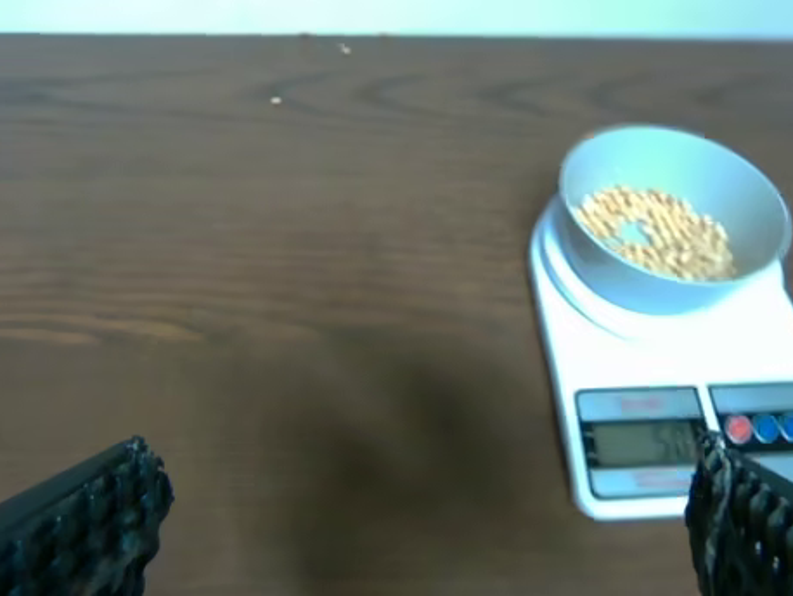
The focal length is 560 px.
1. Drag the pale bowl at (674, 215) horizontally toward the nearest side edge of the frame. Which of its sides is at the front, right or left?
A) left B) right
B) right
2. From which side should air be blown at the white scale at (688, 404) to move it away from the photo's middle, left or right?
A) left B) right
A) left
